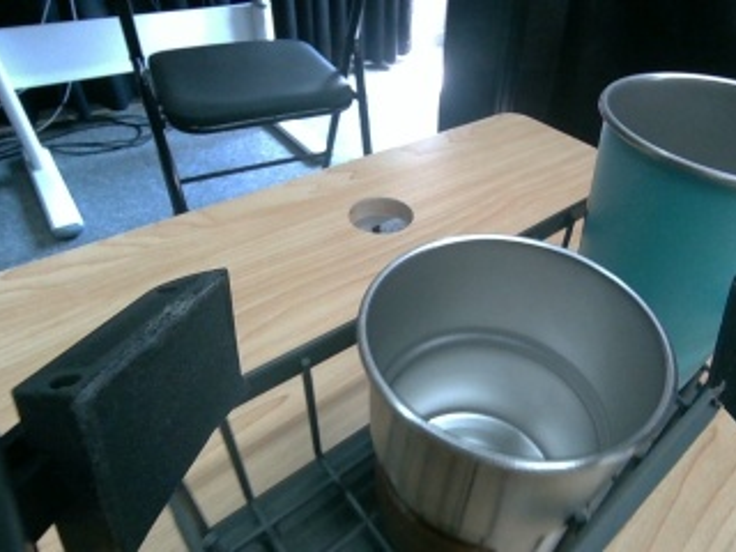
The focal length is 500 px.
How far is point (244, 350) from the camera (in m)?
0.278
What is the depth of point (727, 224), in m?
0.143
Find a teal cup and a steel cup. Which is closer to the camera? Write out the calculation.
Teal cup: pixel (721, 196), depth ≈ 13.8 cm
Steel cup: pixel (516, 389), depth ≈ 18.1 cm
Depths: 13.8 < 18.1
Closer to the camera: teal cup
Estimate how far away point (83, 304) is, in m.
0.294
